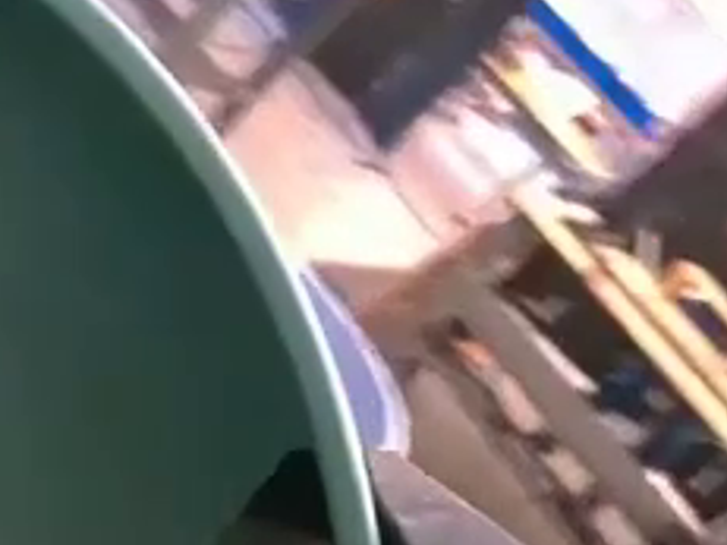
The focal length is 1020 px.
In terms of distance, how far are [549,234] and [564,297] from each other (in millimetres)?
257

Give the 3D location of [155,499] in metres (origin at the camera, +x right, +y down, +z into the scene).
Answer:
(-0.024, 0.027, 0.117)

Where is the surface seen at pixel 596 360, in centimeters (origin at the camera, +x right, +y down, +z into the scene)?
(73.0, 28.4, 331.5)

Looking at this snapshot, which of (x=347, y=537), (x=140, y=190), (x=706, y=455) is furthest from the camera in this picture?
(x=706, y=455)

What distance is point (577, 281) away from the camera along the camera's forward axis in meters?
3.350

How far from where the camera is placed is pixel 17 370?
120 millimetres

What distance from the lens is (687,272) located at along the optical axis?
3.244 meters

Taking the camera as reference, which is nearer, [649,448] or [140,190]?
[140,190]

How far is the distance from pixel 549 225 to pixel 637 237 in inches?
19.95

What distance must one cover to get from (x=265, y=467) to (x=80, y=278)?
0.030 m

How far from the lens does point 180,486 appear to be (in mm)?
116

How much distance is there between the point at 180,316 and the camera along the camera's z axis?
11.1 centimetres

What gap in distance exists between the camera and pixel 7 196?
113 millimetres

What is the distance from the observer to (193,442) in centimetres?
11.4

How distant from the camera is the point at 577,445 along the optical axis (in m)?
3.164

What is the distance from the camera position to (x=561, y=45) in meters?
3.693

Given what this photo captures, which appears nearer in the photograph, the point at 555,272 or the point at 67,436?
the point at 67,436

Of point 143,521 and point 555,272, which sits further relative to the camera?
point 555,272

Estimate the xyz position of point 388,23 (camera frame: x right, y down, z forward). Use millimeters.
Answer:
(82, -902, 3829)

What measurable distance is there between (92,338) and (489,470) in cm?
358.9

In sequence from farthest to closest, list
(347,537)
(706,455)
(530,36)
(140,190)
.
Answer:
(530,36) > (706,455) > (140,190) > (347,537)

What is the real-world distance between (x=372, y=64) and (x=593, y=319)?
1.264 metres

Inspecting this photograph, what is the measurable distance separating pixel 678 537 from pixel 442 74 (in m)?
1.793
